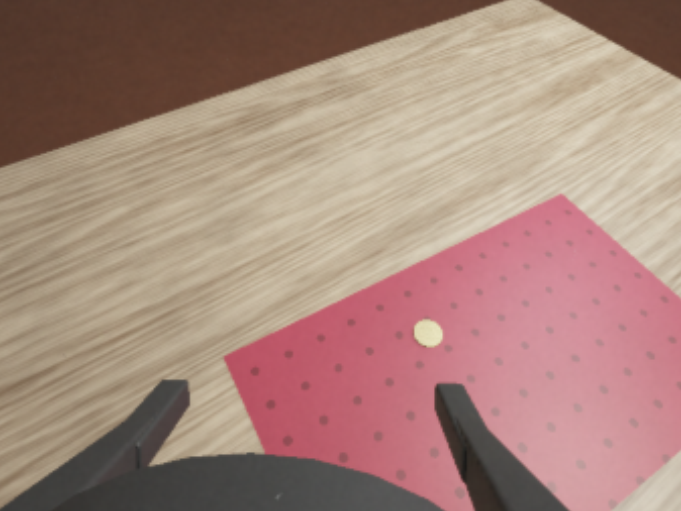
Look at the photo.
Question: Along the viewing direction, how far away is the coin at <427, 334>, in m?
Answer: 0.353 meters

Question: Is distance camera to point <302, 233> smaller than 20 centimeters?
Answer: No

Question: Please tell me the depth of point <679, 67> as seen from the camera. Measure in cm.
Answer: 195.0 centimeters

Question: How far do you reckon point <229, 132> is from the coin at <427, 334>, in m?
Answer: 0.288 meters

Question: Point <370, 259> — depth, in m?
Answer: 0.393 meters

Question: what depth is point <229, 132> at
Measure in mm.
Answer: 476 millimeters

